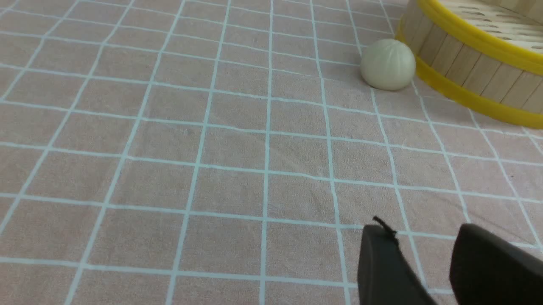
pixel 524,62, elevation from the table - 5.7cm
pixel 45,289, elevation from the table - 0.0cm
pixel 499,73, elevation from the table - 4.1cm
